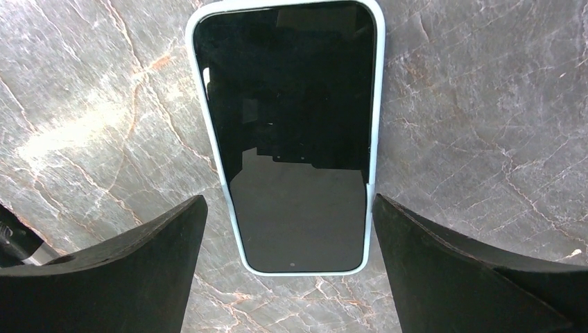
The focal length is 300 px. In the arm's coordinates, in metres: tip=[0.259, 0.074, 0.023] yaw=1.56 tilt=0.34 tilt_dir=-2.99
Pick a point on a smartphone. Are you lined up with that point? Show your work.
Smartphone: at (286, 55)
Spot straight below the gripper: (290, 189)
Offset right in the image ≈ 0.000 m
Offset up in the image ≈ 0.069 m
Image right, in the arm's axes = (cos(yaw), sin(yaw)) = (cos(1.56), sin(1.56)) = (0.011, 1.000)
Image up, in the arm's axes = (-sin(yaw), cos(yaw)) = (-1.000, 0.011)
Move = offset right × image right + offset up × image up = 0.000 × (0.011, 1.000) + 0.069 × (-1.000, 0.011) = (-0.069, 0.001) m
New position = tip + move = (0.259, 0.074) + (-0.069, 0.001) = (0.190, 0.075) m
Length of the move = √((-0.069)² + 0.001²) = 0.069 m
Lined up (within 0.02 m)? 0.069 ≥ 0.02, so no
